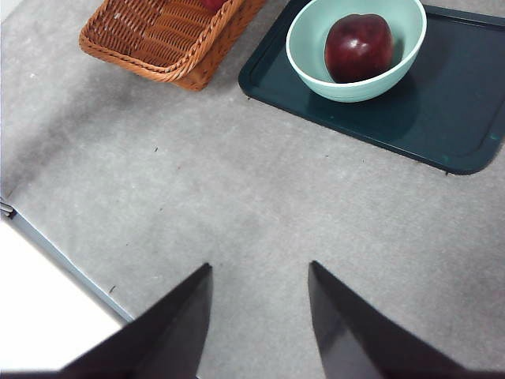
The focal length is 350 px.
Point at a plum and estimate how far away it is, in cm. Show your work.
Pixel: (359, 46)
Edges: (325, 48), (392, 48)
Size in pixels = 392 - 325 = 67 px
Physical size ≈ 6.0 cm
Distance from the camera = focal length * physical size / size in pixels = 350 * 6.0 / 67 = 31.3 cm
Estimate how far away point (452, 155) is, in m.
0.304
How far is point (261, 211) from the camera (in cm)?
34.3
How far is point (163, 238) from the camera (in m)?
0.366
